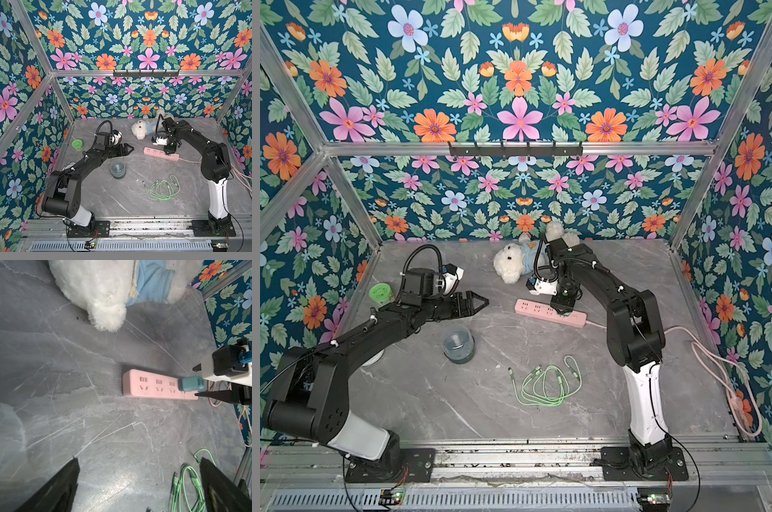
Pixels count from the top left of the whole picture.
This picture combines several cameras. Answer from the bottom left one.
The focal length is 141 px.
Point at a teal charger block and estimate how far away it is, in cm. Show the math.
Position in the image: (190, 384)
Opposite edges: (178, 383), (205, 383)
Size in pixels = 205 - 178 = 27 px
Physical size ~ 5.8 cm
Depth = focal length * physical size / size in pixels = 141 * 5.8 / 27 = 30.3 cm
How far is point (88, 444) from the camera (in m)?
0.200
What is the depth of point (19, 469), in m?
0.149
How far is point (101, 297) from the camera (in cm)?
18.8
